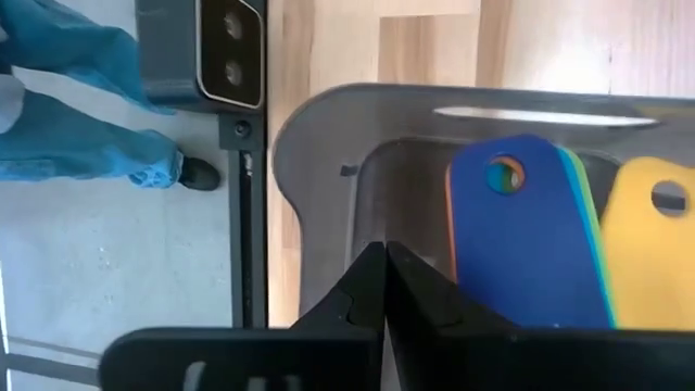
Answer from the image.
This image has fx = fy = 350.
Laterally, the blue handle at [521, 229] lies away from the gripper tips by 3.4 cm right.
